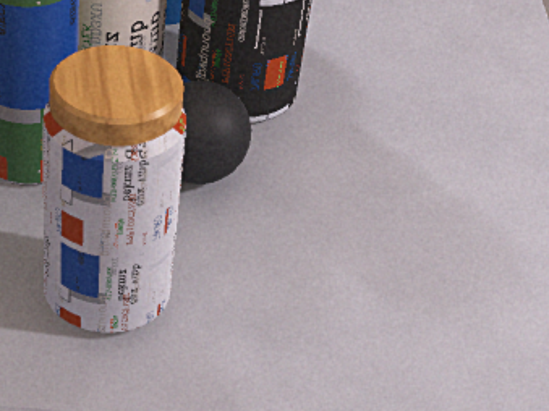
estimated depth of the can at pixel (21, 41): 62 cm
the spot at pixel (357, 400) distance from the can at pixel (21, 41): 24 cm
farther of the spot at pixel (185, 177) and the spot at pixel (135, 243): the spot at pixel (185, 177)
farther of the spot at pixel (47, 31) and the spot at pixel (153, 34): the spot at pixel (153, 34)
the spot at pixel (395, 12) z distance from camera: 87 cm
